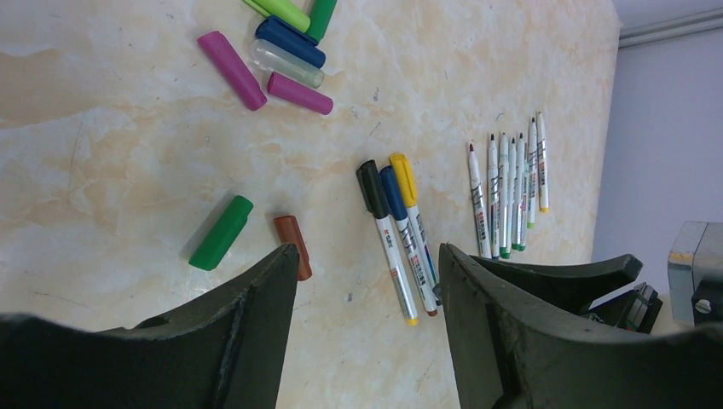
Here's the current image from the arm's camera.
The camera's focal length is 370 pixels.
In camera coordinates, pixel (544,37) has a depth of 46.1 cm.
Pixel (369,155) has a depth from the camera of 26.4 cm.
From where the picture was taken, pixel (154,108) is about 16.7 cm away.
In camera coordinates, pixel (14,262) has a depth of 13.8 cm.
